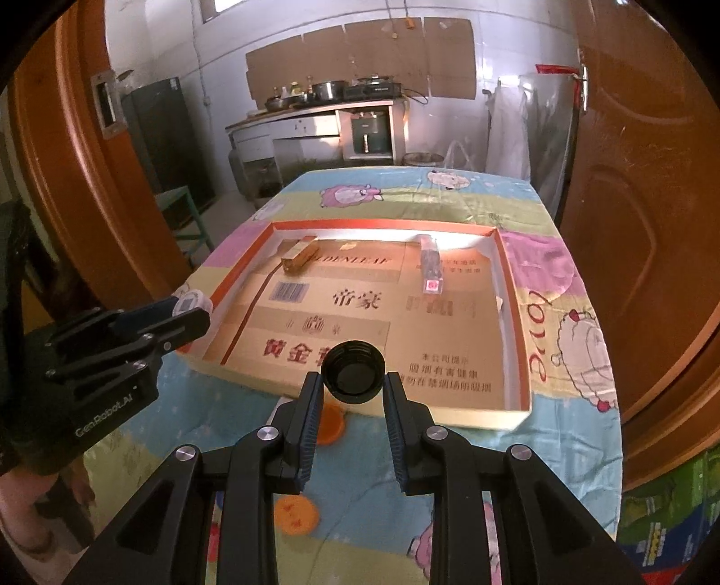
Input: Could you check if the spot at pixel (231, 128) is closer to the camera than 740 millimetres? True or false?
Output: False.
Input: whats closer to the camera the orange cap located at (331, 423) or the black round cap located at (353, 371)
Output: The black round cap.
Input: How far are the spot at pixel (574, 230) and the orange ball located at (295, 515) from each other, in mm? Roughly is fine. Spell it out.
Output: One thousand ninety-nine millimetres.
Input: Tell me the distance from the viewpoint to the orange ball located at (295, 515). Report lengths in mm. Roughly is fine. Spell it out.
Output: One hundred thirty-nine millimetres.
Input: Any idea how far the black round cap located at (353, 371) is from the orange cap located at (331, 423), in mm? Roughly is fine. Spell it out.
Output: Eighty millimetres.
